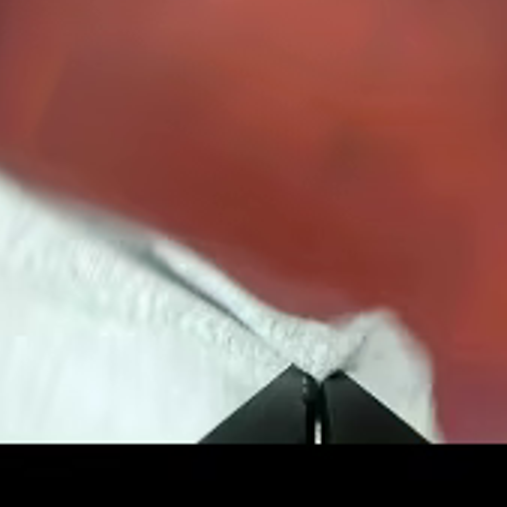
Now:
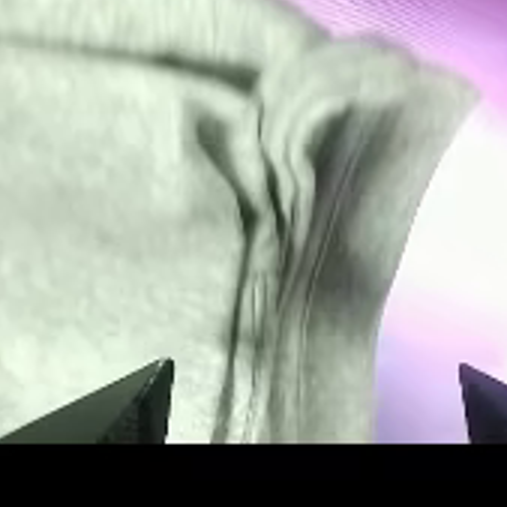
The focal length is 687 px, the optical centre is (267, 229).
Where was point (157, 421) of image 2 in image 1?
on the gripper
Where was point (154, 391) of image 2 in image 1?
on the gripper
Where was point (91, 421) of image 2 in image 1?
on the gripper
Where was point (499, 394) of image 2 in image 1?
on the gripper
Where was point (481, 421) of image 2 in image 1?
on the gripper
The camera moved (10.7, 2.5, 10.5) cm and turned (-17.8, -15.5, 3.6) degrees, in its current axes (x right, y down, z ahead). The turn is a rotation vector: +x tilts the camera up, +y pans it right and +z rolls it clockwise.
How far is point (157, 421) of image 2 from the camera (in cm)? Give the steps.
Match in image 1: it moves with the camera, so can't triangulate
Estimated depth ~ 18.2 cm
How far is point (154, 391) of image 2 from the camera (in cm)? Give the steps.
Match in image 1: it moves with the camera, so can't triangulate
Estimated depth ~ 17.6 cm
